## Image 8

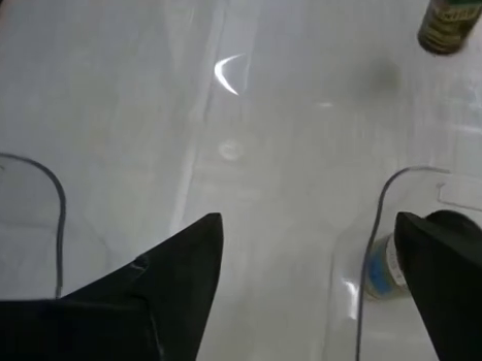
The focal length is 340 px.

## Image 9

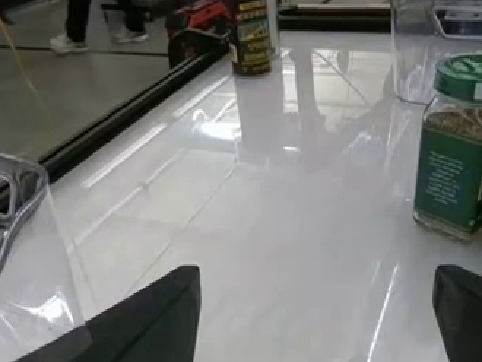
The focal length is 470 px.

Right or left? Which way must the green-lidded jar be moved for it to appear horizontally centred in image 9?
Left.
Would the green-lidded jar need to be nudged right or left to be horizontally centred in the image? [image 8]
Left.
